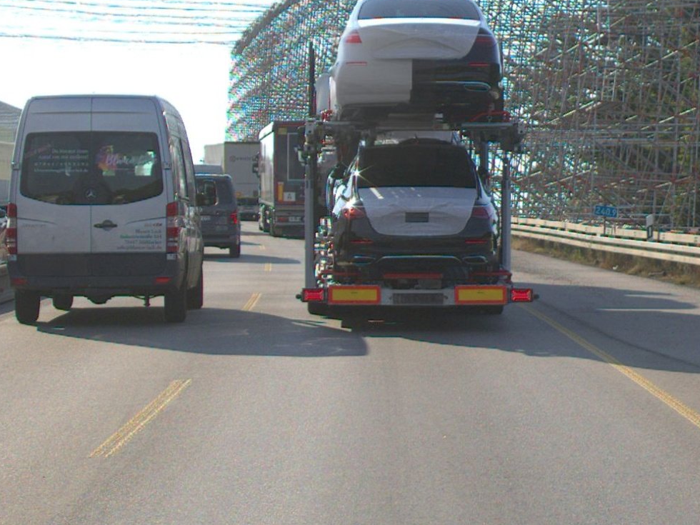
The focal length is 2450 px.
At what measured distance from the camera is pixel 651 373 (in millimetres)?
20779

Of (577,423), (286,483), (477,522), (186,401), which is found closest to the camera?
(477,522)

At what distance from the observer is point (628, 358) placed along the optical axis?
878 inches

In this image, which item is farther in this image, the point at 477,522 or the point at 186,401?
the point at 186,401

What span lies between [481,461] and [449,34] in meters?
12.6

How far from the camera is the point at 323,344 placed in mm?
24396

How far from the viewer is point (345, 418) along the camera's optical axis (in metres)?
16.7

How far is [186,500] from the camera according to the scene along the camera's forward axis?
39.9ft

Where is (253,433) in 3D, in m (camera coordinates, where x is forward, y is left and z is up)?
(15.47, 0.60, -1.07)

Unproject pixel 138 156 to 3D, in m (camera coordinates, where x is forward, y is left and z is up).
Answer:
(27.09, 2.32, 1.17)

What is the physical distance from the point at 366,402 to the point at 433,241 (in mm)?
8023

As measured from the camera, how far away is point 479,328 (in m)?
26.9

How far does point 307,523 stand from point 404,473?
2147mm

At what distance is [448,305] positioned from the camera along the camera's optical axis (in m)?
28.2

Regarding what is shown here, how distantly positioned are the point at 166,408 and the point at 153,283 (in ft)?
33.0

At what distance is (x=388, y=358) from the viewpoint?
73.1 ft

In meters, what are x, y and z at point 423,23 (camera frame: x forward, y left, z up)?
(26.15, -0.78, 2.54)

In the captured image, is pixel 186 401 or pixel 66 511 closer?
pixel 66 511

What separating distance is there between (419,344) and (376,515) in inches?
505

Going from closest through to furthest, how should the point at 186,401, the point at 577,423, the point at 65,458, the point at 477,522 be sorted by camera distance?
the point at 477,522
the point at 65,458
the point at 577,423
the point at 186,401

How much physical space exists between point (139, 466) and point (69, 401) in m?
4.27

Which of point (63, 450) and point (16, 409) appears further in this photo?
point (16, 409)

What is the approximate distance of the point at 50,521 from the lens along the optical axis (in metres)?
11.3
